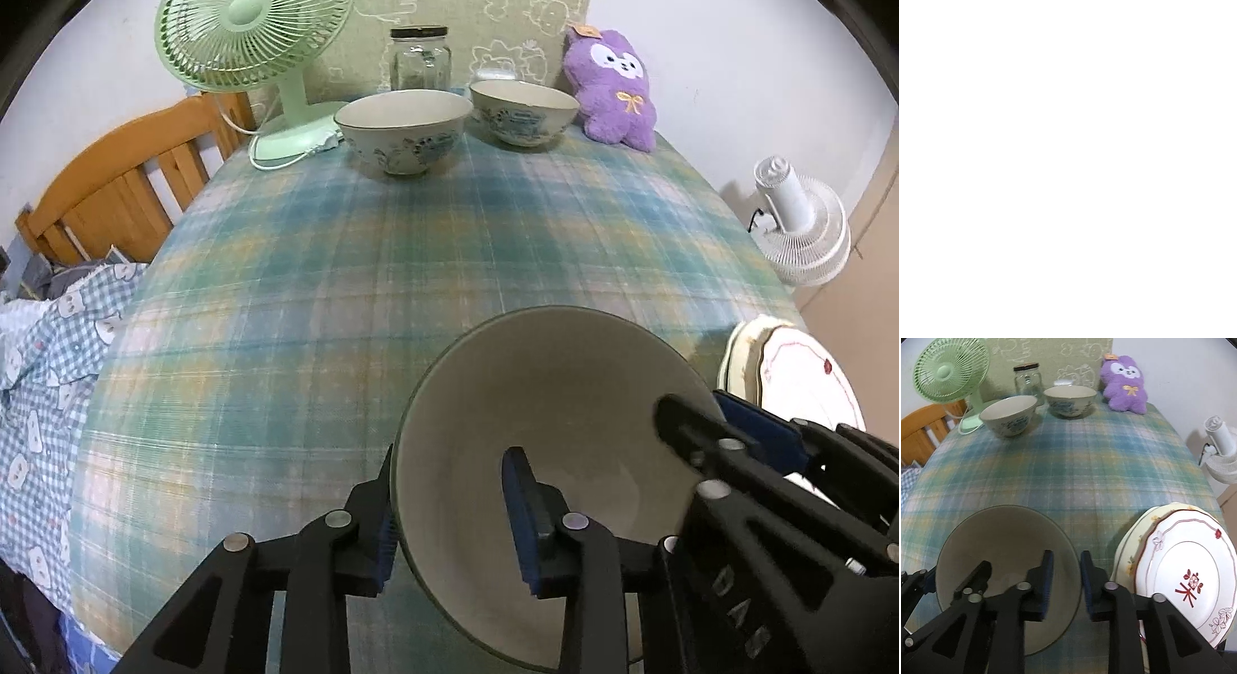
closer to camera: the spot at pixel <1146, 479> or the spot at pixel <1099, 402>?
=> spot at pixel <1146, 479>
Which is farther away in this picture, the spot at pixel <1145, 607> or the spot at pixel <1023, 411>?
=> spot at pixel <1023, 411>
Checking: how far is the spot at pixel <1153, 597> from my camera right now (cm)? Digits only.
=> 6.3
